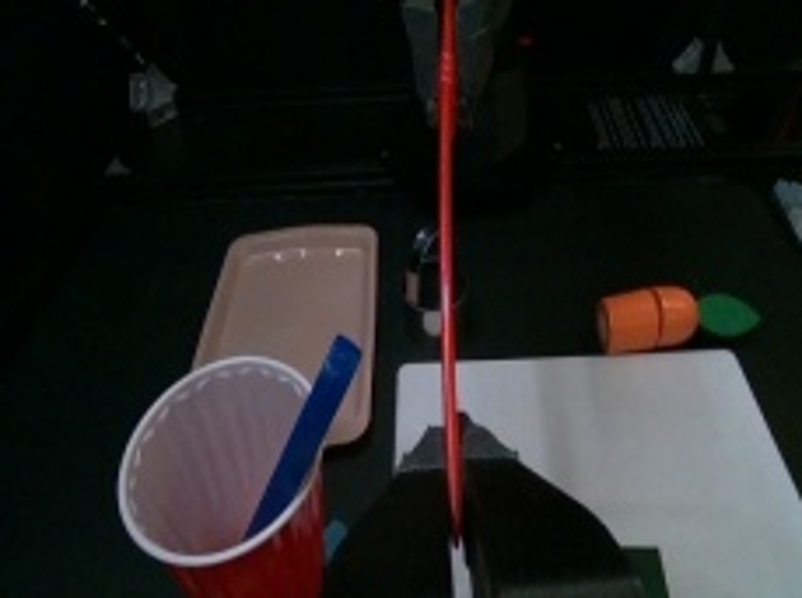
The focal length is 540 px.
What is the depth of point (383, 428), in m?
0.37
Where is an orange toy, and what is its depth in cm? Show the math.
Location: (646, 316)
Edges: (601, 326), (698, 312)
Span in the image = sqrt((698 - 601)^2 + (326 - 312)^2) = 98 px
Real span: about 7.2 cm
Depth = focal length * real span / span in the image = 540 * 7.2 / 98 = 39.7 cm
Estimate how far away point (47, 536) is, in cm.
33.1
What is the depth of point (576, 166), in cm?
56.2
